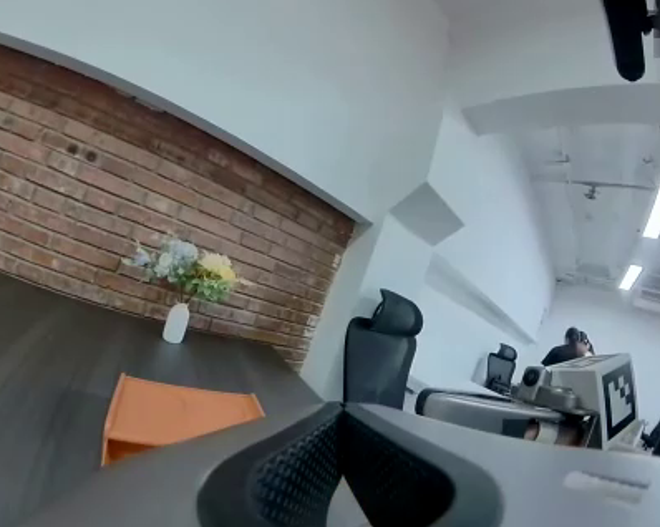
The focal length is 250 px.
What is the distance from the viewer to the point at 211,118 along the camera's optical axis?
68.0 centimetres

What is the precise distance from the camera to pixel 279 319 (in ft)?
3.41

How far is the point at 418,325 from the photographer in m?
1.07

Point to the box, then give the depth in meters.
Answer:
(163, 413), 0.290 meters

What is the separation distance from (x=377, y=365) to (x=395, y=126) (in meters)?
1.06

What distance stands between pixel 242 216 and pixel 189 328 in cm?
45.5

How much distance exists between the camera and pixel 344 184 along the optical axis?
0.97 m

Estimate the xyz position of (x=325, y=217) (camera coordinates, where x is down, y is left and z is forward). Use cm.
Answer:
(-20.4, 1.9, 111.1)

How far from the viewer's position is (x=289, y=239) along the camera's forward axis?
1.02m

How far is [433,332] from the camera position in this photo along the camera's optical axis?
5.869ft

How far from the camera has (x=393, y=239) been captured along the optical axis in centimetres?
110.2

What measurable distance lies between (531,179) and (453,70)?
2079mm

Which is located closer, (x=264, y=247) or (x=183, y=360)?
(x=183, y=360)

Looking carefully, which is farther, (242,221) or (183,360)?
(242,221)

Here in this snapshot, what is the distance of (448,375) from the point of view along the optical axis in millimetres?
2089

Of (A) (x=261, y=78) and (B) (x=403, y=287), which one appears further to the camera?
(B) (x=403, y=287)

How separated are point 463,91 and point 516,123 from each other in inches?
12.54

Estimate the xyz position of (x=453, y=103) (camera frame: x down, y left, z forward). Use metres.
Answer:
(-0.783, -0.582, 1.037)
